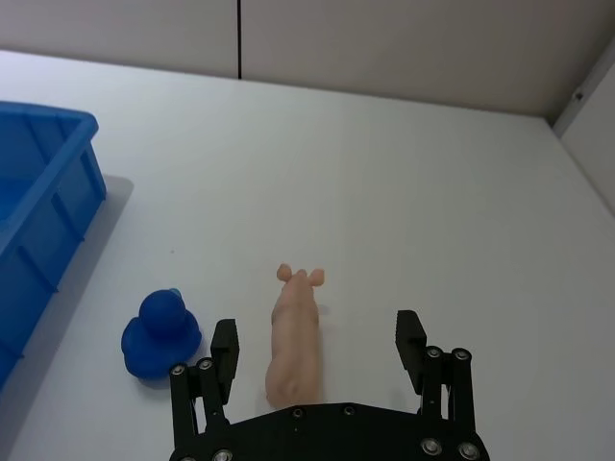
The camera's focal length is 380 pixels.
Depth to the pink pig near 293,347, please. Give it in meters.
Looks like 0.221 m.
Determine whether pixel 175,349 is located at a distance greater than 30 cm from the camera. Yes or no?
no
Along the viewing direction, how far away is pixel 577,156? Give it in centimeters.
45.9 cm.
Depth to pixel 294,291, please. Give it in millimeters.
Roughly 249 mm from the viewpoint.
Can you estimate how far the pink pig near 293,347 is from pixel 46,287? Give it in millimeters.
The distance is about 175 mm.
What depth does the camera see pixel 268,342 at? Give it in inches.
Looks like 10.4 in.
